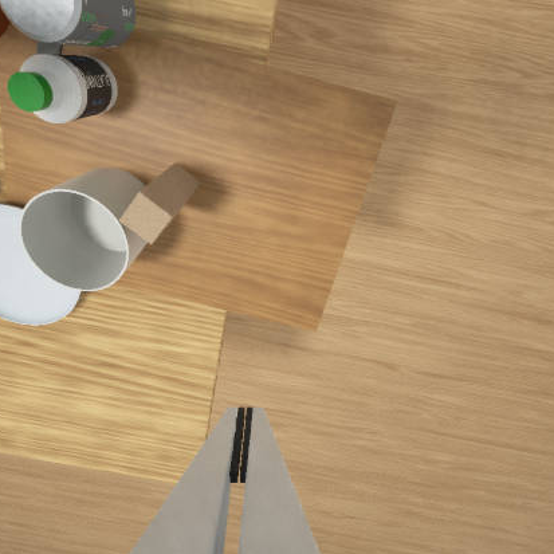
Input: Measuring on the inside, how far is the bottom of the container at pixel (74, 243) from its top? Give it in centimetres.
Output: 9.8 cm
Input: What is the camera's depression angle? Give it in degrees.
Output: 63 deg
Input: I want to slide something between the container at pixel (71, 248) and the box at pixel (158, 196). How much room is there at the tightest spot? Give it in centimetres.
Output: 1.2 cm
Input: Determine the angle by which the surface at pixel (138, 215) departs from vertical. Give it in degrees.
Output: 90 deg
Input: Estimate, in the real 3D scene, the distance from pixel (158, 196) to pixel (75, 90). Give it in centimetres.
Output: 11.4 cm
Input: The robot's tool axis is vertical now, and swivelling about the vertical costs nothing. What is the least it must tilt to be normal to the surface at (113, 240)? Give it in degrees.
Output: 0 deg
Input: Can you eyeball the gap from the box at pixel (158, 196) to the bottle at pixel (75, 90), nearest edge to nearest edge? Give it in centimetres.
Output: 8.7 cm
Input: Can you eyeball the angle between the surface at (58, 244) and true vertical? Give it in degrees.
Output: 1 deg
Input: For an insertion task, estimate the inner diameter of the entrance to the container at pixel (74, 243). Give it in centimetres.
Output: 10.7 cm
